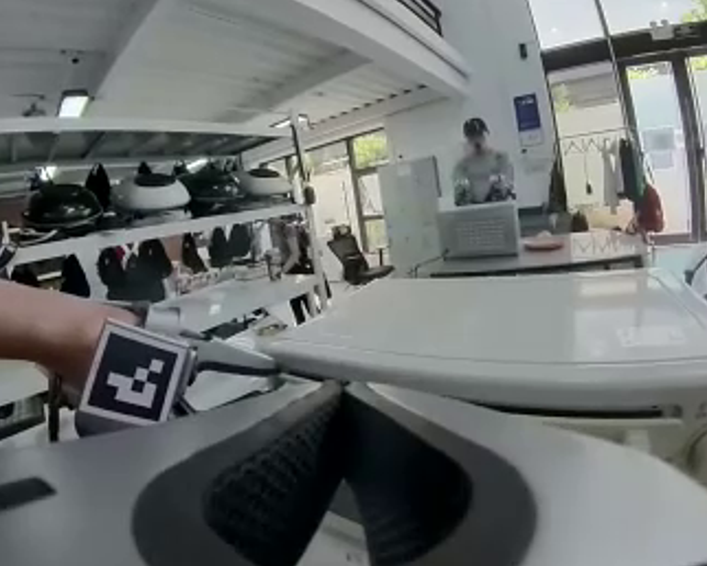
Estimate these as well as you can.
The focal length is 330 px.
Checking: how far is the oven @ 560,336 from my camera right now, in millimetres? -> 262 mm
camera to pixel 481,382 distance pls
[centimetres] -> 23.9 cm
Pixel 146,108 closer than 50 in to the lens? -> no
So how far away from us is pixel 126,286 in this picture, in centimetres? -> 172.9 cm
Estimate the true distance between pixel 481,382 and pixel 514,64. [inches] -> 201.2 in
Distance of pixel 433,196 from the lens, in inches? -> 185.2 in
